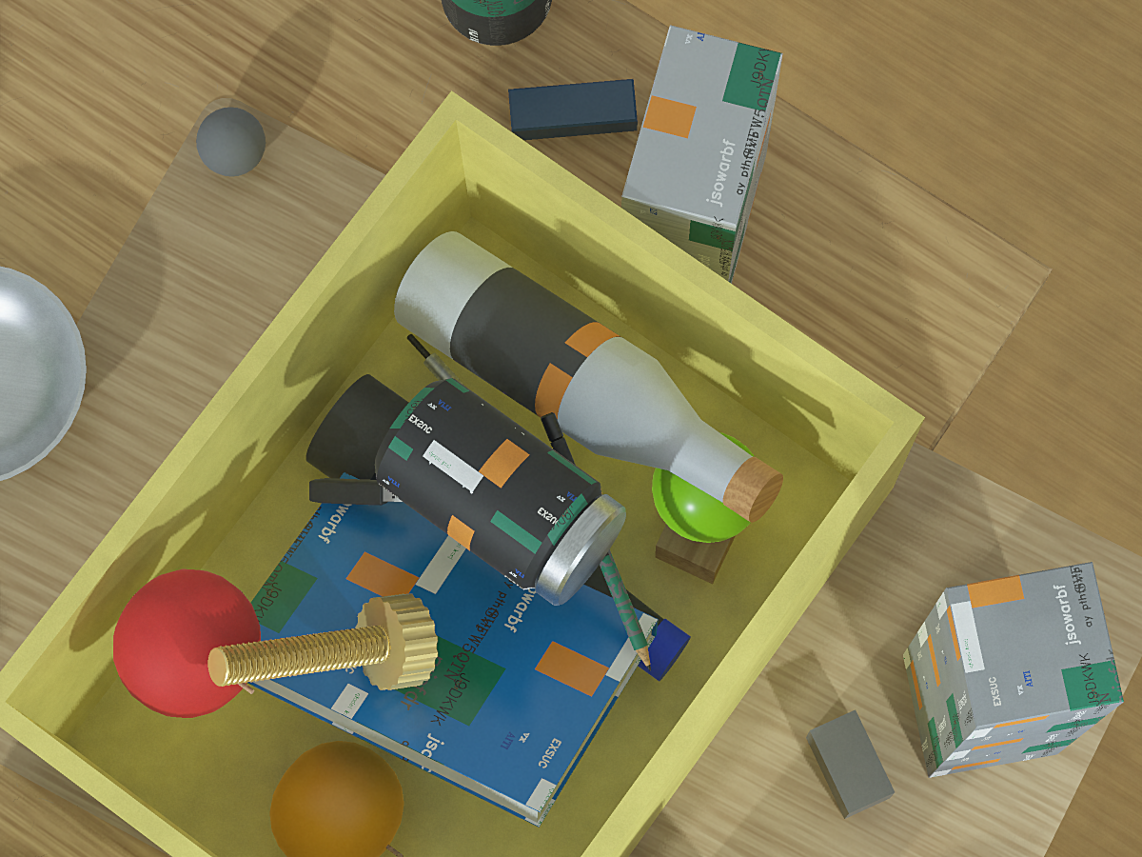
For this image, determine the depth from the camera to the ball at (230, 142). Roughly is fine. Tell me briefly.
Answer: Depth: 163cm.
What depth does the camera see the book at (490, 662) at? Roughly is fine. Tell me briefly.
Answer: Close to 150cm.
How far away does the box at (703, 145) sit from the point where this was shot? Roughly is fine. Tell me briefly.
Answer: Roughly 149cm.
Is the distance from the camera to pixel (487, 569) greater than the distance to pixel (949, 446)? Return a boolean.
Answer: false
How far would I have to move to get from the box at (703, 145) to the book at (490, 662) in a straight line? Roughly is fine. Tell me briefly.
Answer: About 29cm, straight-line.
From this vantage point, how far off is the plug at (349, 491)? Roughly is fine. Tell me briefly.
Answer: About 153cm.
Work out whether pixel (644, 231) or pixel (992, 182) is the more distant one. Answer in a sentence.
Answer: Pixel (992, 182), it's more distant.
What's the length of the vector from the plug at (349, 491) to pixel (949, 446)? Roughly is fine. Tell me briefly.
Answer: 113cm or so.
